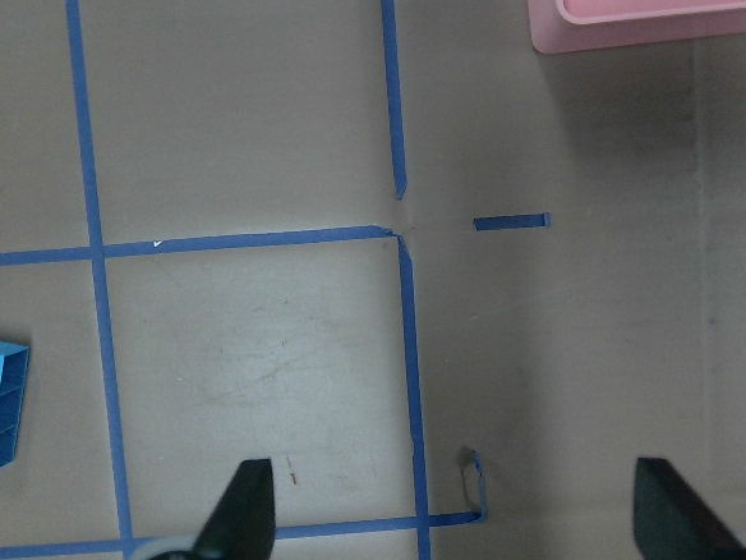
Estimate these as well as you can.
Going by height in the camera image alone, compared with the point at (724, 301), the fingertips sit lower.
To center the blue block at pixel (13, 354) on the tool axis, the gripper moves 12.5 inches left and 2.0 inches down.
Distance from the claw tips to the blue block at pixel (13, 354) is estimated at 16.8 inches.
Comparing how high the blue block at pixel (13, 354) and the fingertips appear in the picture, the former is higher.
